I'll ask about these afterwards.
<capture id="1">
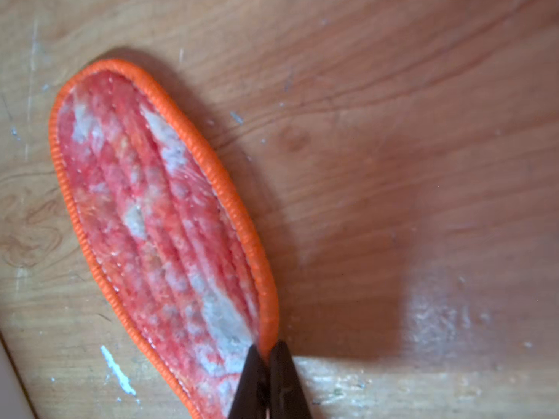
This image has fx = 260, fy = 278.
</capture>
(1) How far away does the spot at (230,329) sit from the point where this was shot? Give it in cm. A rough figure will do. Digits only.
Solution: 10
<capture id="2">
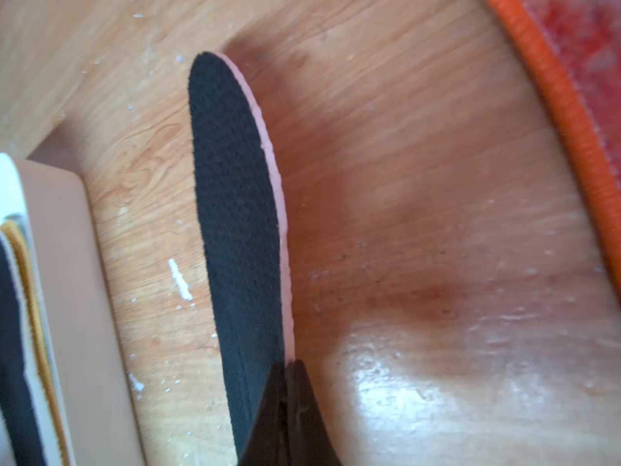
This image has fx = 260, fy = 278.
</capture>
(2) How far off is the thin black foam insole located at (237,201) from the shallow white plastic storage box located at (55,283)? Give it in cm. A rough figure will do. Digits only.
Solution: 15
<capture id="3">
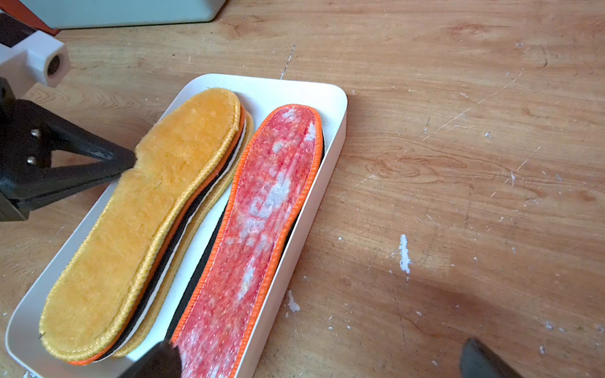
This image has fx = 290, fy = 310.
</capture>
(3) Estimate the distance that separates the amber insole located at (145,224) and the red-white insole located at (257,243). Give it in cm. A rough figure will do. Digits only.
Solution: 10
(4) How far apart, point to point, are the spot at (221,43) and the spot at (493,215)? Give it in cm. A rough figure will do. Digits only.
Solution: 41
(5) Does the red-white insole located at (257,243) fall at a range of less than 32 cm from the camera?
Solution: Yes
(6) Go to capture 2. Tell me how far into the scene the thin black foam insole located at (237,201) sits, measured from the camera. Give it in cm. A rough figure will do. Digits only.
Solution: 11
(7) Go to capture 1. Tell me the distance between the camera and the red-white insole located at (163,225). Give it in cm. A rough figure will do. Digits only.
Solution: 10
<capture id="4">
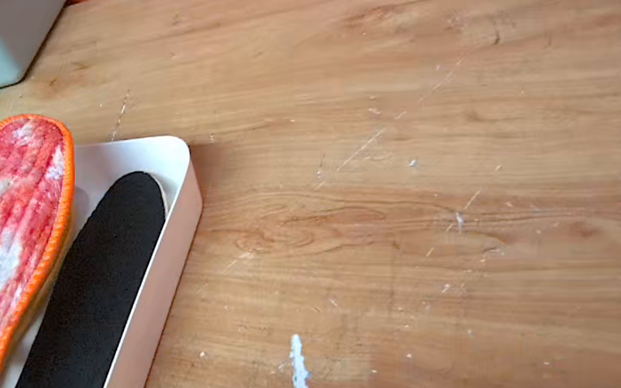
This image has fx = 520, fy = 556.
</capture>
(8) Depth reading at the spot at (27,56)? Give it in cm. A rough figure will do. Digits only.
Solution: 52
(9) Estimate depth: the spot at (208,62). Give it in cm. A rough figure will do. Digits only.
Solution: 44
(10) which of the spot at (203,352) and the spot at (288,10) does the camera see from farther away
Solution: spot at (288,10)
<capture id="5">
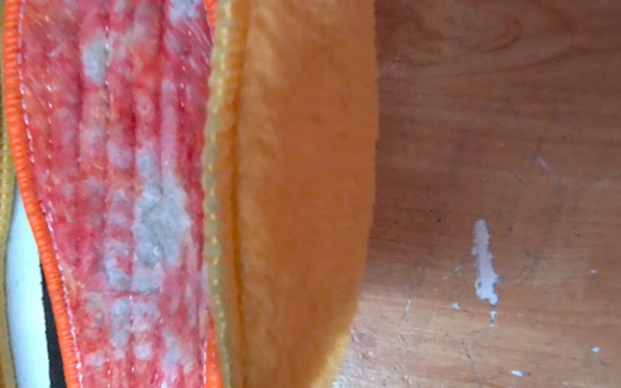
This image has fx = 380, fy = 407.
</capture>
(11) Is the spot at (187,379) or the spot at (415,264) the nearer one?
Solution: spot at (187,379)
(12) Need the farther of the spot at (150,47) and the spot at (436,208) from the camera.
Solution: spot at (436,208)
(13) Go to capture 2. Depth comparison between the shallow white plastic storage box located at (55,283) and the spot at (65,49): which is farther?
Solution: spot at (65,49)
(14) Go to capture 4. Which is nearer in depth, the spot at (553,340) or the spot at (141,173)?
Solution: spot at (553,340)
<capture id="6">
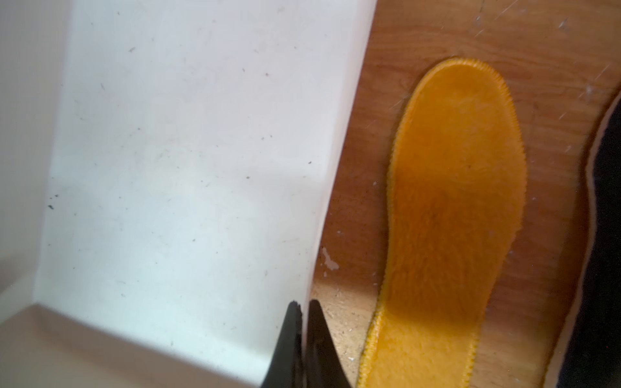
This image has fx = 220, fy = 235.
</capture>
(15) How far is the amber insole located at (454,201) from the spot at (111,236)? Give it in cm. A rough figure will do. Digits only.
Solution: 21
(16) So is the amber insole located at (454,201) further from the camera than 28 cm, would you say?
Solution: No
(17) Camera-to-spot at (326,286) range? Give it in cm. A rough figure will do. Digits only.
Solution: 15
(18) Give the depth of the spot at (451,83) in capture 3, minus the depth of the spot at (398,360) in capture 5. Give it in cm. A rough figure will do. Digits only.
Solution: 14
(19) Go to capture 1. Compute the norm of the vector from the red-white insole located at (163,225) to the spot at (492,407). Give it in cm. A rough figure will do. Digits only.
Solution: 13
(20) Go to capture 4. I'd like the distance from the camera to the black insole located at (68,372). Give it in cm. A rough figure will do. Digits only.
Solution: 25
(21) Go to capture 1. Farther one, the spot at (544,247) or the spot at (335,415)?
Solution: spot at (335,415)
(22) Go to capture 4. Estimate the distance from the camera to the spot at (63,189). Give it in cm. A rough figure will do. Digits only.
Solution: 25
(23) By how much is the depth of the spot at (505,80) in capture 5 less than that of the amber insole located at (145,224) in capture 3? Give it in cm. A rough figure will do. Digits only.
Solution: 11
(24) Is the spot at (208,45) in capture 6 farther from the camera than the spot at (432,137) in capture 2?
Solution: Yes
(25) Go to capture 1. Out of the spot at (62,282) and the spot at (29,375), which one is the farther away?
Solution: spot at (29,375)
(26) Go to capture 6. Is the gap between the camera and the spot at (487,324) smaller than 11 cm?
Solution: No
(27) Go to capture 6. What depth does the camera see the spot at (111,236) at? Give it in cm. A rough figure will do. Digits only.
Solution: 13
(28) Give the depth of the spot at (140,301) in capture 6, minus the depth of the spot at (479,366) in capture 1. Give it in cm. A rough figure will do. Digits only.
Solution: 4
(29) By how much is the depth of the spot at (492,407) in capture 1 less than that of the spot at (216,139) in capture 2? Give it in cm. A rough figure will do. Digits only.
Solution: 3
